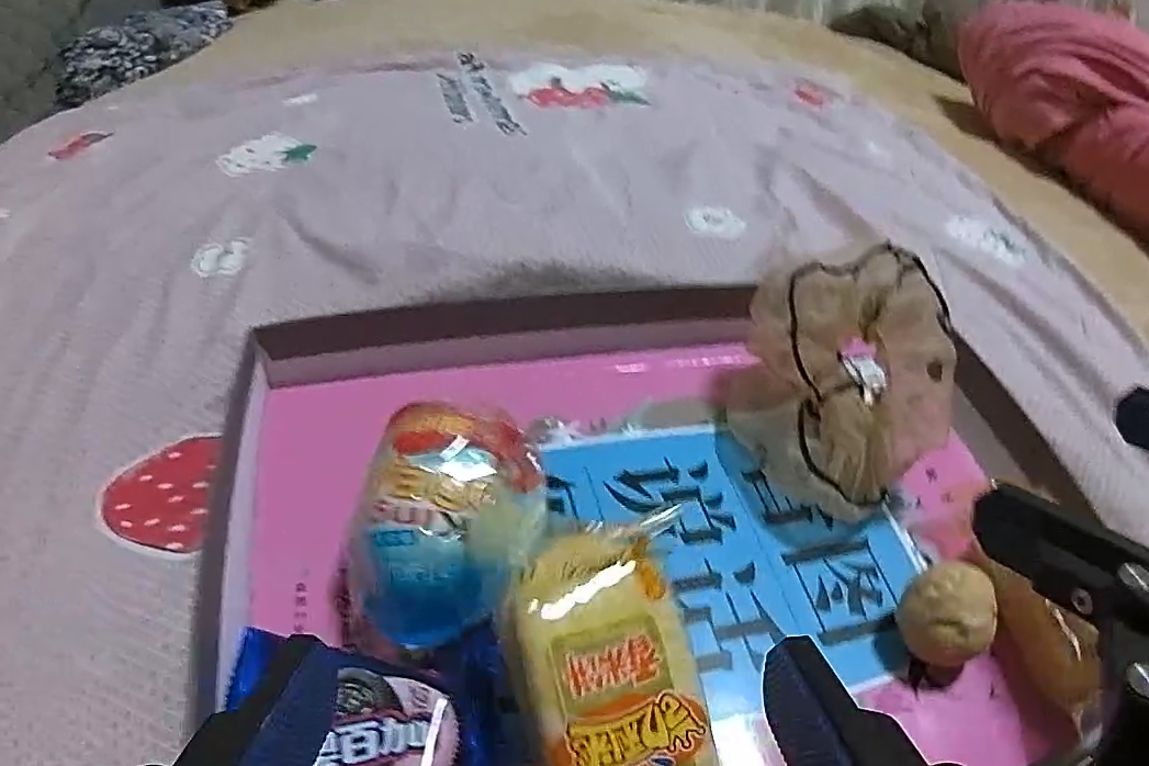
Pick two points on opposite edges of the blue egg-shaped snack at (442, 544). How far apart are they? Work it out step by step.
Physical size ~ 6.8 cm
Opposite edges: (414, 650), (478, 412)
Size in the image = sqrt((478 - 414)**2 + (650 - 412)**2) = 246 px
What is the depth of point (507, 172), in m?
0.395
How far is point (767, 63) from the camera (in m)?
0.745
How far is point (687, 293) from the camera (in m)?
0.280
